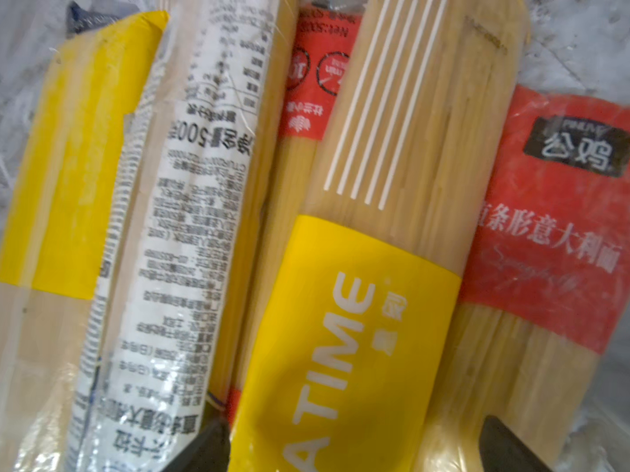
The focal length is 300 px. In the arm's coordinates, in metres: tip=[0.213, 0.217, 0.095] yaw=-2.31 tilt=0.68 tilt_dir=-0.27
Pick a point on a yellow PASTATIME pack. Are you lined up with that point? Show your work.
Yellow PASTATIME pack: at (341, 323)
Where the gripper would land if lowered vertically: (369, 413)
Gap right in the picture ≈ -0.008 m
Gap up in the picture ≈ 0.032 m
Picture right, in the arm's axes = (cos(yaw), sin(yaw)) = (cos(-2.31), sin(-2.31)) = (-0.674, -0.739)
Picture up, in the arm's axes = (-sin(yaw), cos(yaw)) = (0.739, -0.674)
Move = gap right * picture right + gap up * picture up = -0.008 * (-0.674, -0.739) + 0.032 * (0.739, -0.674) = (0.029, -0.016) m
Target = tip + move = (0.213, 0.217) + (0.029, -0.016) = (0.242, 0.201) m
Length of the move = sqrt(0.029^2 + (-0.016)^2) = 0.033 m
Lined up (within 0.02 m)? 0.033 >= 0.02, so no
